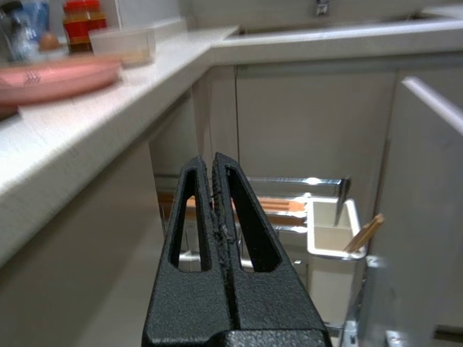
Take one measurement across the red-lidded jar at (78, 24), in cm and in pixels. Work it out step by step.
Physical span ≈ 8.3 cm
Endpoints: (64, 26), (105, 21)
Span in the image = √((105 − 64)² + (26 − 21)²) = 41 px
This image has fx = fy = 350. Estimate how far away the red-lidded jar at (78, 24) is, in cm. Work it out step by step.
Depth = focal length × physical span ÷ span in the image = 350 × 8.3 ÷ 41 = 70.9 cm
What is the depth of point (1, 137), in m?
0.318
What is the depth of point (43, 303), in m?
0.296
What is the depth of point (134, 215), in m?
0.471
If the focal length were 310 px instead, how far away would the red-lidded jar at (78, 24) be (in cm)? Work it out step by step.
Depth = focal length × physical span ÷ span in the image = 310 × 8.3 ÷ 41 = 62.8 cm
